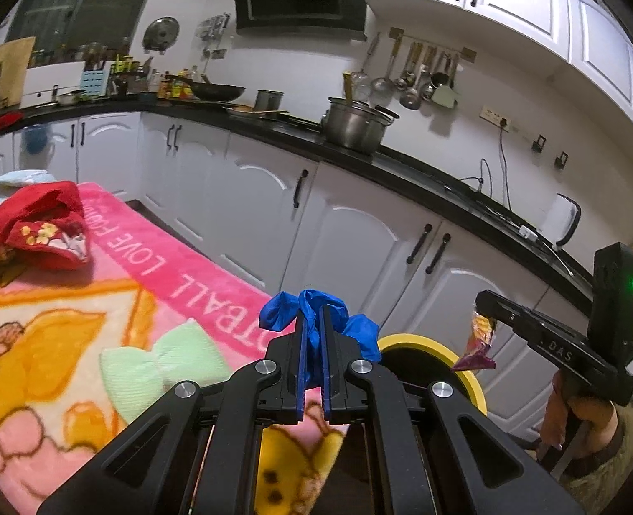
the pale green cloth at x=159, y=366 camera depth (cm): 19
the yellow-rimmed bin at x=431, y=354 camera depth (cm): 46
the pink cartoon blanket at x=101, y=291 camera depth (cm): 26
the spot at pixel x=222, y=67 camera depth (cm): 136
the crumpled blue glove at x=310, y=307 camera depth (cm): 12
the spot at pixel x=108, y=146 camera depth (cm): 99
